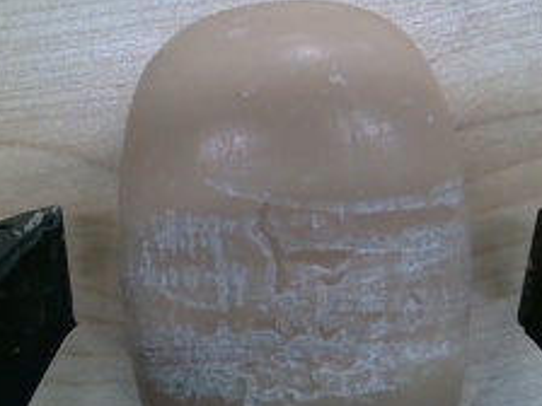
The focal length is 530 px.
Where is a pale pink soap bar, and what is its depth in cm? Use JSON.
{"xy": [296, 247], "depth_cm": 7.7}
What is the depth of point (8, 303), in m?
0.072
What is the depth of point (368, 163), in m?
0.076
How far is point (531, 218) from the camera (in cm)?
10.1
